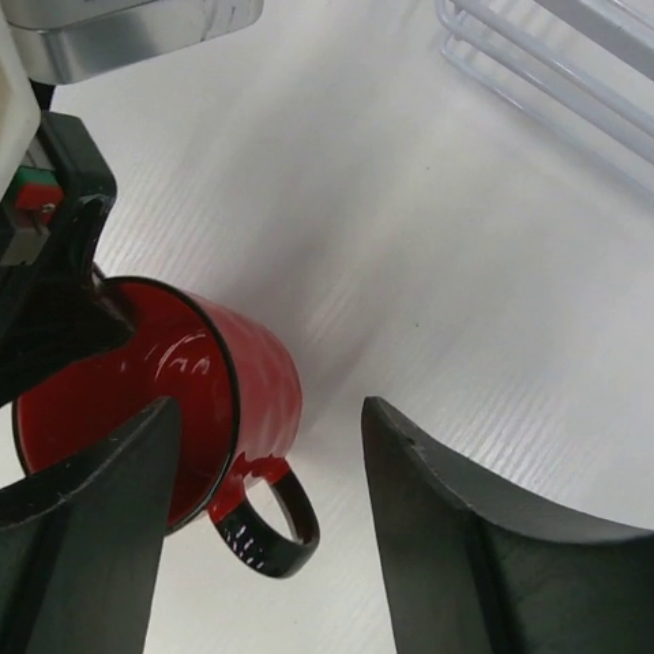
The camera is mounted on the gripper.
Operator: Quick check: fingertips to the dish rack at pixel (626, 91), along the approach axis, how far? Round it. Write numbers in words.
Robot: fifteen centimetres
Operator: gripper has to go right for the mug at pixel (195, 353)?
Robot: nope
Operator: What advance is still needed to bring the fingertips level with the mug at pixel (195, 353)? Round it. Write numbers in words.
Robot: six centimetres
